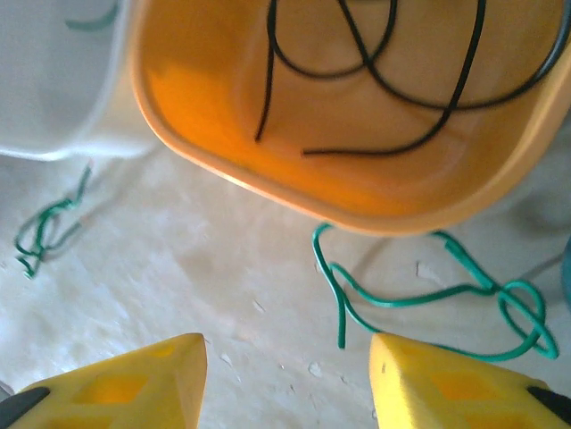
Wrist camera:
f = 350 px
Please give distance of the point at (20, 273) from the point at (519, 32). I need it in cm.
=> That's roughly 35.4 cm.
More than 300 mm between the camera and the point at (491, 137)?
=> No.
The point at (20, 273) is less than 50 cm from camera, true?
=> Yes.
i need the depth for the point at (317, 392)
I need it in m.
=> I'd estimate 0.187 m.
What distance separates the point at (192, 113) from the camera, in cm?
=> About 17.1 cm.
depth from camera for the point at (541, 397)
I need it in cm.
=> It's about 6.1 cm away.
